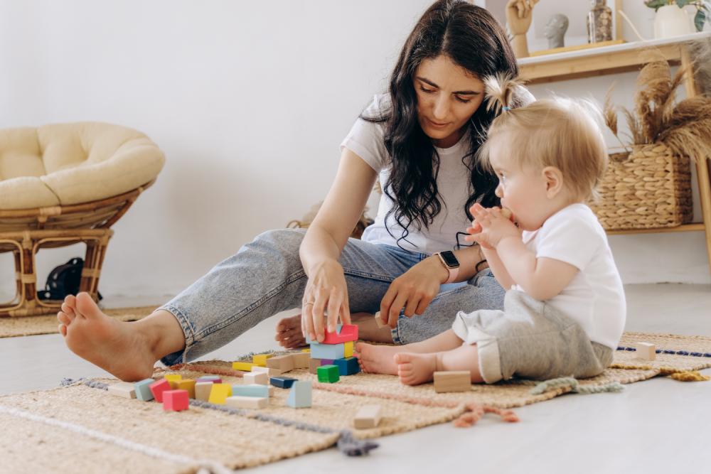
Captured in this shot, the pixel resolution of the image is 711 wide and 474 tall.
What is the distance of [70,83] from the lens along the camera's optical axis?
3486mm

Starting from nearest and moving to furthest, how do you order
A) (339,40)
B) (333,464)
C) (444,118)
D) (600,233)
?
(333,464), (600,233), (444,118), (339,40)

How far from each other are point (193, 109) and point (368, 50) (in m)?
0.87

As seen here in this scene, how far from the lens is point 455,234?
148 cm

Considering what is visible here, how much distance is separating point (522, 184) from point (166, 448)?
619 mm

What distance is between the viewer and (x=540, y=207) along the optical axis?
106 centimetres

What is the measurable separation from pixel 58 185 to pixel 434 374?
6.41ft

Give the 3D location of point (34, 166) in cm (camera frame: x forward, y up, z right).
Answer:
(299, 29, -132)

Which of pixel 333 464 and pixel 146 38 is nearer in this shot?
pixel 333 464

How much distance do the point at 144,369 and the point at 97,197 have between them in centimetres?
165

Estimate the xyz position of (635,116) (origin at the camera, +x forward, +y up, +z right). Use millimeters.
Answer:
(2480, 410, 956)

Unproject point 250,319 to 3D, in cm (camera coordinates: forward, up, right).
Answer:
(124, -14, -18)

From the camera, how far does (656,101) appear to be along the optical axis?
93.0 inches

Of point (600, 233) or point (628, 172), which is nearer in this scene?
point (600, 233)

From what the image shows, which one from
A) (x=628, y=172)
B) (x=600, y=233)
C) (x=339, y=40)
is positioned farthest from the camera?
(x=339, y=40)

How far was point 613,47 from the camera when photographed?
2.43 metres

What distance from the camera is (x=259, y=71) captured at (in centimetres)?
318

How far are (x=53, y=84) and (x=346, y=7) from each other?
4.98ft

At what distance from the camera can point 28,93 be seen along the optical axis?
139 inches

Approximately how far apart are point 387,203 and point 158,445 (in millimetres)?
913

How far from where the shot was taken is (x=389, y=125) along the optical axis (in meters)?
1.40

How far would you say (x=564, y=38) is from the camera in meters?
2.75
